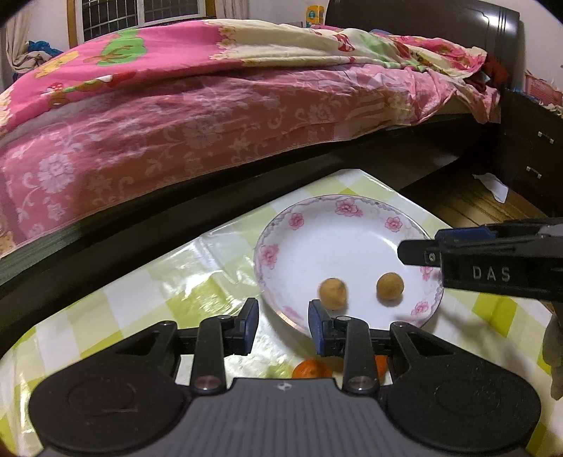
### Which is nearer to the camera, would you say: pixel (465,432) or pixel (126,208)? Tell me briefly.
Closer: pixel (465,432)

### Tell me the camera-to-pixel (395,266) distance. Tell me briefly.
It's about 255 millimetres away.

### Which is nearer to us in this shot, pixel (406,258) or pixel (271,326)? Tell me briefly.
Pixel (406,258) is nearer the lens.

